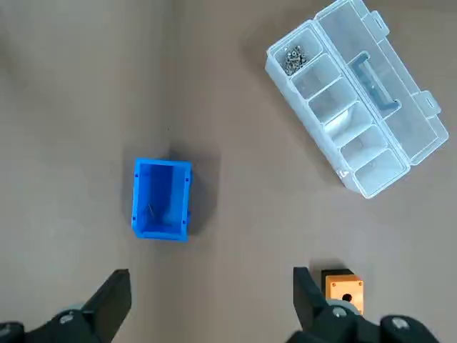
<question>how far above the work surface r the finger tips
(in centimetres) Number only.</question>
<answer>48</answer>
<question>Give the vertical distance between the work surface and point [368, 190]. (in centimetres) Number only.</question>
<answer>9</answer>
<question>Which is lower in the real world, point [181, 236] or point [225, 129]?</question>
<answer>point [225, 129]</answer>
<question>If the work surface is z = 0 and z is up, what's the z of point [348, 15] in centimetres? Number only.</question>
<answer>5</answer>
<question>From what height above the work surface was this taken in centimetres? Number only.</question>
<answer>63</answer>
